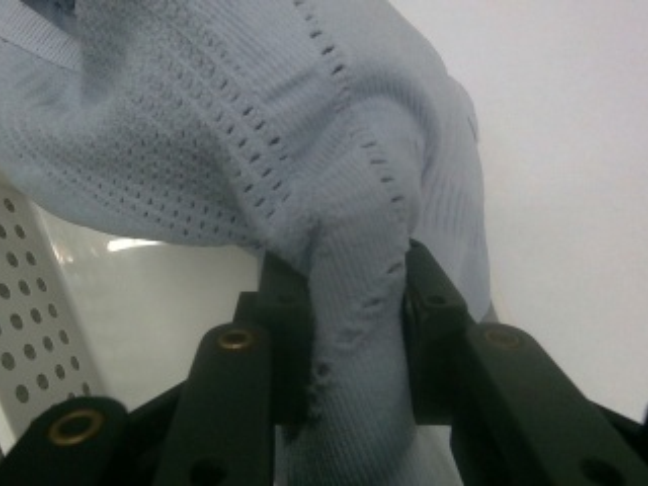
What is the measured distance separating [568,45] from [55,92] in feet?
1.020

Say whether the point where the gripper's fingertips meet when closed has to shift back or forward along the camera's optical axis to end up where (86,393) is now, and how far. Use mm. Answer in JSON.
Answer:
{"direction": "forward", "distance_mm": 108}

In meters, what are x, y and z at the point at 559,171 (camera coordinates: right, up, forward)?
(0.153, 0.047, 0.294)

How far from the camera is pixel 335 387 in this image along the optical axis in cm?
8.2

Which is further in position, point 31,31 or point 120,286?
point 120,286

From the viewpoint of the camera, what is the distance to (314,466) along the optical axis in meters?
0.082

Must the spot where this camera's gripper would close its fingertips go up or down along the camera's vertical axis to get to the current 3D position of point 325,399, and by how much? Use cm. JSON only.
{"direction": "down", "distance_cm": 2.2}

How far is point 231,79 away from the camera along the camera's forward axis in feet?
0.288

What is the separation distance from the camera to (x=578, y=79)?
0.972ft

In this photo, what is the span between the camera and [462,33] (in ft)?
0.934

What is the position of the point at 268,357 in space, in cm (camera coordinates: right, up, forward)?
(-0.9, -1.8, 6.8)

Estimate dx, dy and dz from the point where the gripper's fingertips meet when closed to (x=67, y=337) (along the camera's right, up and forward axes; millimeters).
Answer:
(-140, -43, 112)

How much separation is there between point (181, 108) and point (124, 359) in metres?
0.203

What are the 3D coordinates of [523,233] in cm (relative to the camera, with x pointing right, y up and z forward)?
(12.8, 0.6, 28.9)

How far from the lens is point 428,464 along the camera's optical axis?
0.085m

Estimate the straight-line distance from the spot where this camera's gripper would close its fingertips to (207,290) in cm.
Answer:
16.1

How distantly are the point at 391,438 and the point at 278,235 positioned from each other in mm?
45

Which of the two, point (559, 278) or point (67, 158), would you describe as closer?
point (67, 158)

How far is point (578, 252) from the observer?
11.62 inches

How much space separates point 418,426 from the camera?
85 millimetres

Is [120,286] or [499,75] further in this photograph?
[499,75]

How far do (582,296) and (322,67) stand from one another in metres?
0.276

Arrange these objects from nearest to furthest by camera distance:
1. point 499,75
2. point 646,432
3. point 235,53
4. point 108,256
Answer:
point 646,432, point 235,53, point 108,256, point 499,75

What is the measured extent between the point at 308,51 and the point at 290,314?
2.07 inches

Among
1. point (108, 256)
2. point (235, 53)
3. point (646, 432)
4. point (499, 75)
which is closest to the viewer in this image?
point (646, 432)

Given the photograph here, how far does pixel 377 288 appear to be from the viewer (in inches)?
3.42
